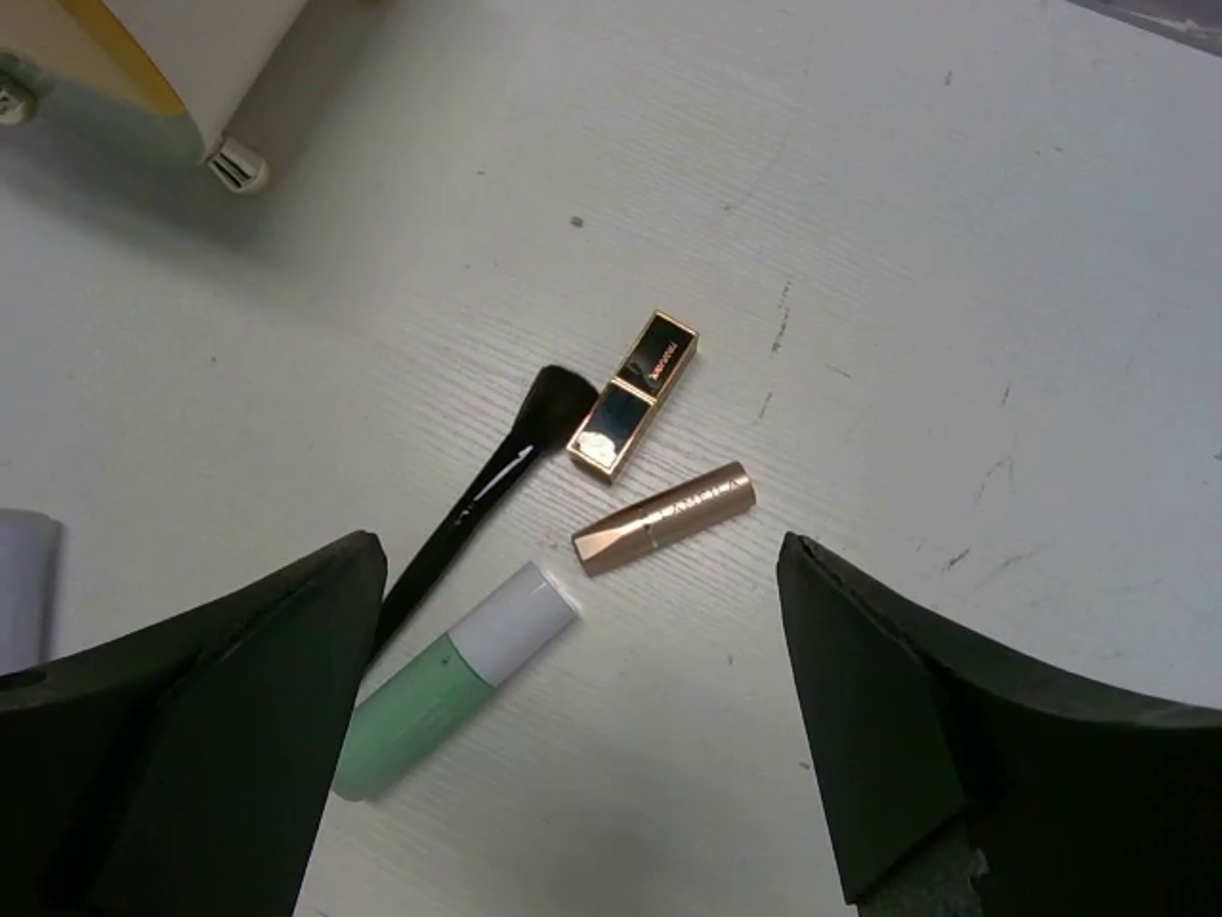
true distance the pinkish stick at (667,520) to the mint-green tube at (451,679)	10.9 centimetres.
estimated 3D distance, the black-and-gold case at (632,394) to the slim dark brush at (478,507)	8.4 centimetres.
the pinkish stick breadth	2.1 centimetres.
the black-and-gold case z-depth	32.4 centimetres.
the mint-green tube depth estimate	29.7 centimetres.
